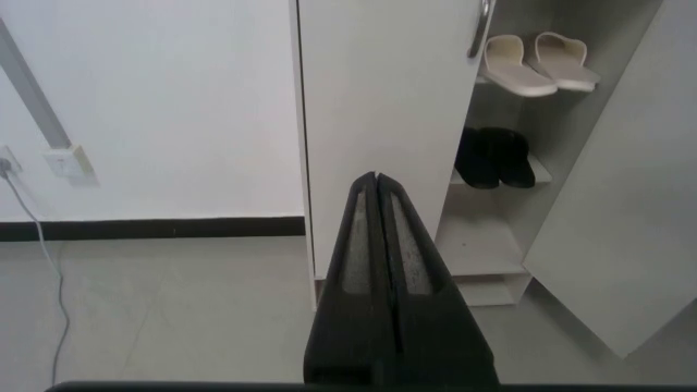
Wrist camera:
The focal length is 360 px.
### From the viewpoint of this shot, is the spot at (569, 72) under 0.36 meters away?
nope

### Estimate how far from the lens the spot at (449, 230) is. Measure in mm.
around 877 millimeters

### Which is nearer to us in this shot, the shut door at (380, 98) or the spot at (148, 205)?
the shut door at (380, 98)

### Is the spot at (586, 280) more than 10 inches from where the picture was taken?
yep

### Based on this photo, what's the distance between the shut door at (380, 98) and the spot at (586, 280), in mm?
around 514 millimeters

